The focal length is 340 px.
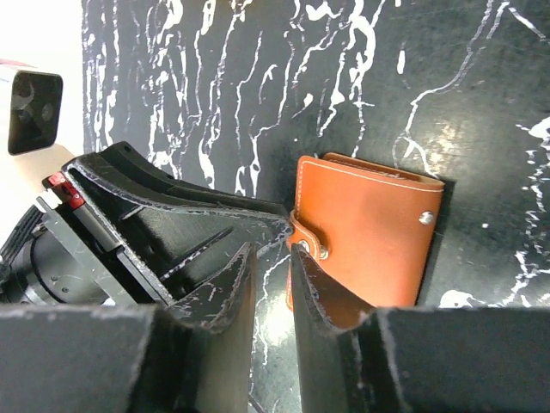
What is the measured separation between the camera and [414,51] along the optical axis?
157mm

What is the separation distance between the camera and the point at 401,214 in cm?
16.0

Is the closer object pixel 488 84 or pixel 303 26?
pixel 488 84

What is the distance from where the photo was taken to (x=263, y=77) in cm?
22.7

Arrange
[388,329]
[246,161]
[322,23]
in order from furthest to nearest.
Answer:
[246,161], [322,23], [388,329]

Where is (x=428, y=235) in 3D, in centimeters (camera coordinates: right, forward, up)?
(7.1, 15.9, -1.2)

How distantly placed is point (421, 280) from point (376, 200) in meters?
0.049

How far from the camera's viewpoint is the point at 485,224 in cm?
14.8

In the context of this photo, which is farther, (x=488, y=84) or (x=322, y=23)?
(x=322, y=23)

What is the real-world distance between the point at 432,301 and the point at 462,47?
0.392ft

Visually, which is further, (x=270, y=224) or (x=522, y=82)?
(x=270, y=224)

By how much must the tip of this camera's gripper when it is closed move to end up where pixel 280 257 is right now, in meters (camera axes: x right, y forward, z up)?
(0.003, 0.095, -0.015)

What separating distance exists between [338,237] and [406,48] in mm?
101

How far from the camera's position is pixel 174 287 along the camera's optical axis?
0.190 metres

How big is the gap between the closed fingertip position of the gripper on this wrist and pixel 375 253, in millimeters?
56

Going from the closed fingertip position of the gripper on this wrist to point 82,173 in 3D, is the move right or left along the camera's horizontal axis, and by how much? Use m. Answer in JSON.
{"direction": "left", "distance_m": 0.096}

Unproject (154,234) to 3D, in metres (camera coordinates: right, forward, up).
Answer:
(-0.070, 0.191, -0.014)

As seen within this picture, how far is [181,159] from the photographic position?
1.045ft

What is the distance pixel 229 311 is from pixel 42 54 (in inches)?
21.26

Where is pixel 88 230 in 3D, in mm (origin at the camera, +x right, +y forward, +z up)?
(-100, 176, -11)

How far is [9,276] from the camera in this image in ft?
0.626

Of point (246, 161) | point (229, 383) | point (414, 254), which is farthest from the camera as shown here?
point (246, 161)

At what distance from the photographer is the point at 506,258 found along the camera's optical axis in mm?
144

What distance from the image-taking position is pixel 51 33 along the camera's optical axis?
0.448m

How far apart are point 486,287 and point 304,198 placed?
0.335 ft

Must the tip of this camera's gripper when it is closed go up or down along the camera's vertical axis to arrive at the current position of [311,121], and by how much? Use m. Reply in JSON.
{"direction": "up", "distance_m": 0.073}
